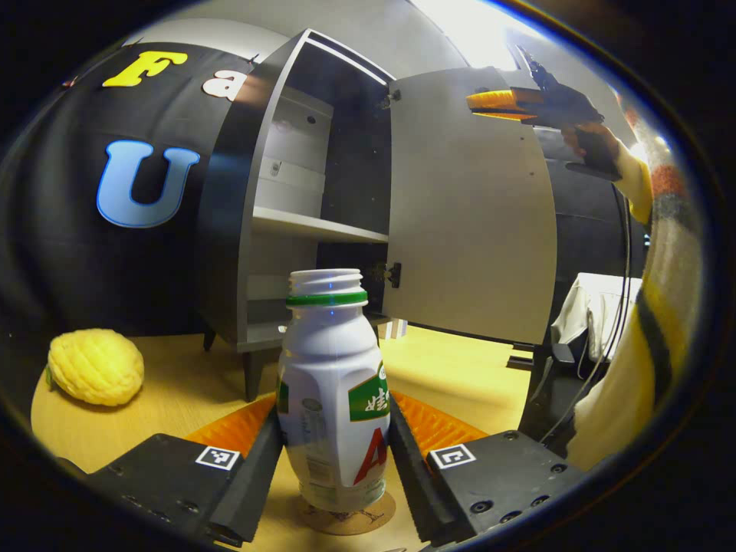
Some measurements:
Estimate the distance from the camera to the surface at column 326, row 140. Measure in cm. Digits only.
Answer: 72.5
Is the surface at column 218, row 312 more distant from the camera than 56 centimetres? Answer yes or no.
Answer: No
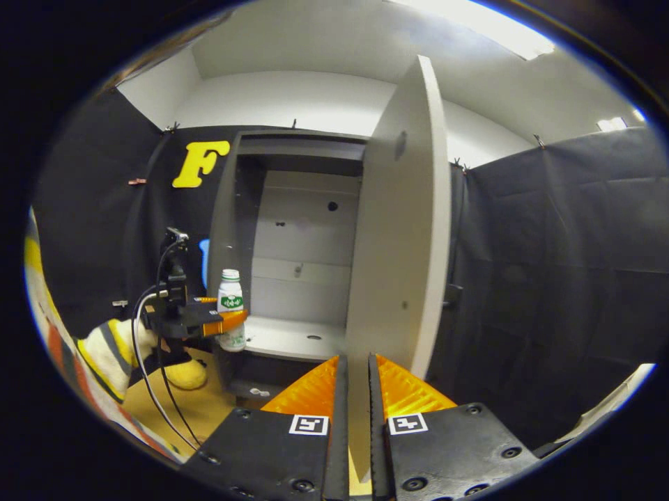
Estimate the distance from the camera to the surface at column 232, row 111. Measure in cm. Digits only.
Answer: 103.7
Is the surface at column 509, row 351 more distant from the camera than 30 centimetres? Answer yes or no.
Answer: Yes
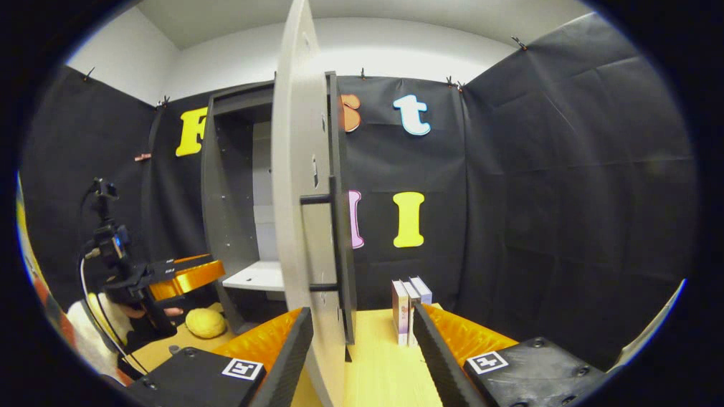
Estimate the distance from the camera to the surface at column 350, row 135. Measure in cm. Digits only.
Answer: 113.1
Is the surface at column 436, row 284 more distant from the camera than 90 centimetres? Answer yes or no.
Answer: Yes
